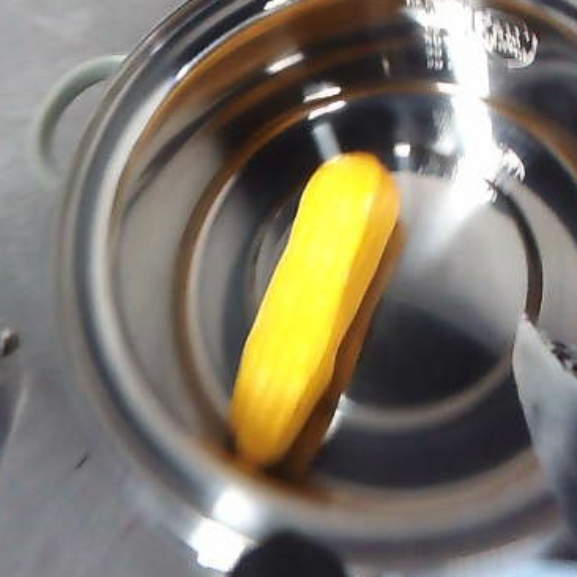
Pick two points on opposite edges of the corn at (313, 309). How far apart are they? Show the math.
Real size ≈ 3.7 cm
Endpoints: (267, 291), (349, 324)
Size in pixels = sqrt((349 - 267)^2 + (324 - 291)^2) = 88 px
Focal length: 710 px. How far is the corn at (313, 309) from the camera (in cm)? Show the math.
Depth = focal length * real size / size in pixels = 710 * 3.7 / 88 = 29.9 cm
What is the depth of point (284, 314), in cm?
29.3
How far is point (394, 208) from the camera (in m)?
0.315
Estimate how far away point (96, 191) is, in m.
0.288
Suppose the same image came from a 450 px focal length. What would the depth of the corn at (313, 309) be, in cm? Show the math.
Depth = focal length * real size / size in pixels = 450 * 3.7 / 88 = 18.9 cm
